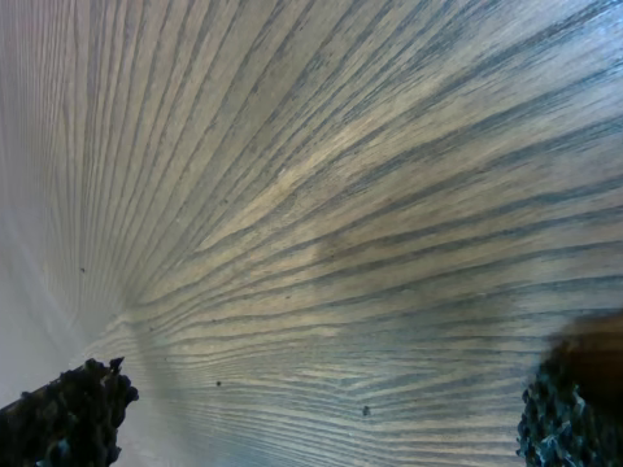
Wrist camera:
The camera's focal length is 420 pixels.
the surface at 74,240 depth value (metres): 0.378
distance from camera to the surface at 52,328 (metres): 0.818
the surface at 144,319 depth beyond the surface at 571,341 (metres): 0.231
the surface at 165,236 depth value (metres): 0.224
